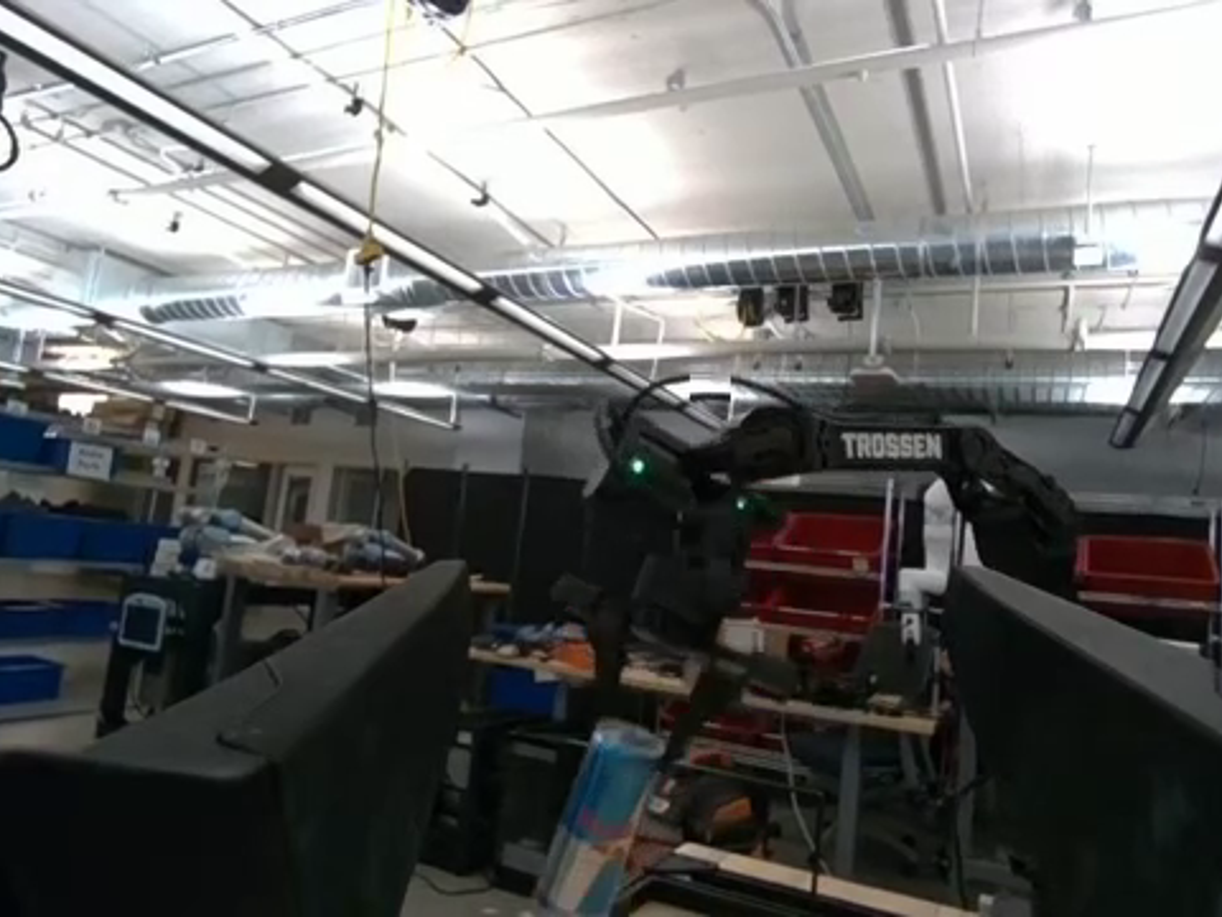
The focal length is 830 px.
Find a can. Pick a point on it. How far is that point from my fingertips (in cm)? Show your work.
Where the fingertips would meet: pixel (730, 610), depth ≈ 11.0 cm
Can: pixel (584, 877), depth ≈ 54.0 cm
Ahead = object depth − fingertip depth = 54.0 − 11.0 = 43.0 cm
Right of the fingertips ≈ -5.6 cm
Down from the fingertips ≈ 25.1 cm
Distance = √(ahead² + right² + down²) = √(43.0² + (-5.6)² + 25.1²) = 50.1 cm
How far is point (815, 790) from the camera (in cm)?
317.6
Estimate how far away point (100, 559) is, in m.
4.406
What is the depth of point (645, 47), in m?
2.913
